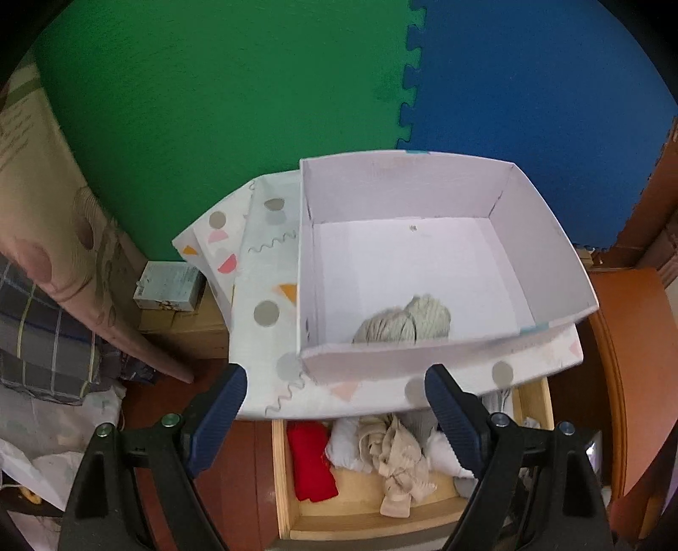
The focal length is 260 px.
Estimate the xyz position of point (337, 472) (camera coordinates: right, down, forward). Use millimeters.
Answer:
(4, 276, 328)

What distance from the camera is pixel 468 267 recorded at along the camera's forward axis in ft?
1.06

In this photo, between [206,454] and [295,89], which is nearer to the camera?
[206,454]

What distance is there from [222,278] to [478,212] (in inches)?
17.34

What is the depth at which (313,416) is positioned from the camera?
24.8 cm

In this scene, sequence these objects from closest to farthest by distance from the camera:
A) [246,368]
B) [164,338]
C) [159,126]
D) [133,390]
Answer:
[246,368] → [159,126] → [164,338] → [133,390]

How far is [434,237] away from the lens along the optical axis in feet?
1.15

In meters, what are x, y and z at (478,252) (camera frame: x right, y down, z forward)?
(0.208, -0.056, 0.336)

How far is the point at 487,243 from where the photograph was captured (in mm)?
343

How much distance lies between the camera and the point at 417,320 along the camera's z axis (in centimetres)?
22.1

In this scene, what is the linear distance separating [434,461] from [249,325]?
12.41 inches

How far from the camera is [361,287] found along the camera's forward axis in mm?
318

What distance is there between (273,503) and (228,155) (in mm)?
857

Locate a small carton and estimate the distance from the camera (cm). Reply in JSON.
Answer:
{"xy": [170, 286], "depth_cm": 57.1}

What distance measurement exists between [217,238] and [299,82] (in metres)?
0.30

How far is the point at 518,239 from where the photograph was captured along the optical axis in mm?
300

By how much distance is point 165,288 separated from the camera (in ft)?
1.85

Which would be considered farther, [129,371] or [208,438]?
[129,371]

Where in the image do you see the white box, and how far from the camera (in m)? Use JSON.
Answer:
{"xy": [551, 254], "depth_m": 0.236}
